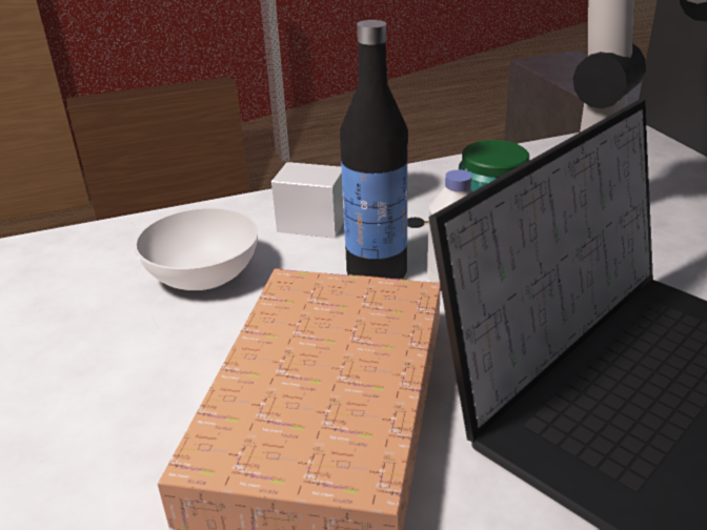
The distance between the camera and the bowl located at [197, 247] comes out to 93.7 centimeters.
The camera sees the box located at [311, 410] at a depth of 62.0 centimeters.
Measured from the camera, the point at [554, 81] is 221.2 centimeters away.
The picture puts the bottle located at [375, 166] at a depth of 78.4 centimeters.
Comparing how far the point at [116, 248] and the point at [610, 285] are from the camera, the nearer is the point at [610, 285].
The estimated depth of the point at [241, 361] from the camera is 67.9 centimeters.
